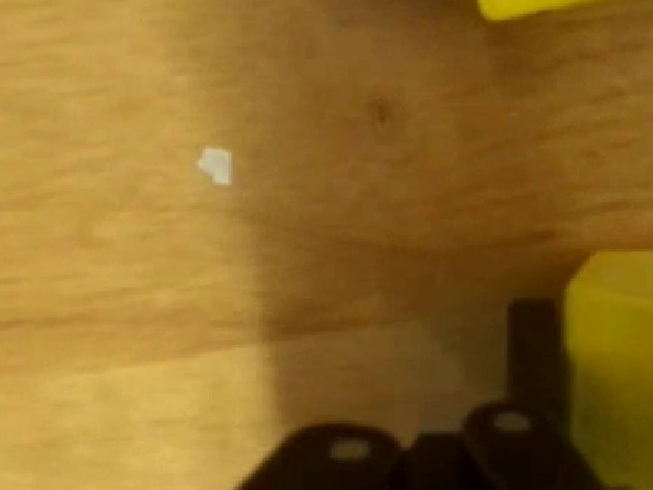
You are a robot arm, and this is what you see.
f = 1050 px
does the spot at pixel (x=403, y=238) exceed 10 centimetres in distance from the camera Yes.
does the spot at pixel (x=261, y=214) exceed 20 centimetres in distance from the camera No.
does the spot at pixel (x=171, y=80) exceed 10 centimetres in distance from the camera Yes.
